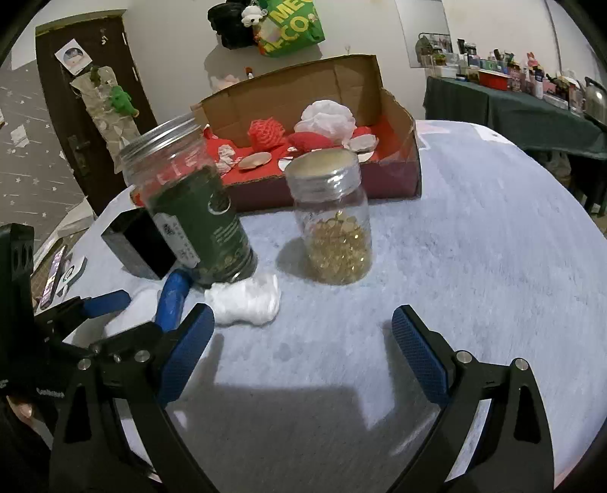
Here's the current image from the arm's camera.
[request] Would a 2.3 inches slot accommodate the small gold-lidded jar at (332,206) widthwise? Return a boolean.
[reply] true
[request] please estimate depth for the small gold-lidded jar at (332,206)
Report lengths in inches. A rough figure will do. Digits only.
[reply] 5
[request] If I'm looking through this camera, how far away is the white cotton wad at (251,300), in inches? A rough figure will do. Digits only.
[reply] 5
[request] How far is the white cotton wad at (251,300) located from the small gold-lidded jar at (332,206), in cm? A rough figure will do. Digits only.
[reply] 7
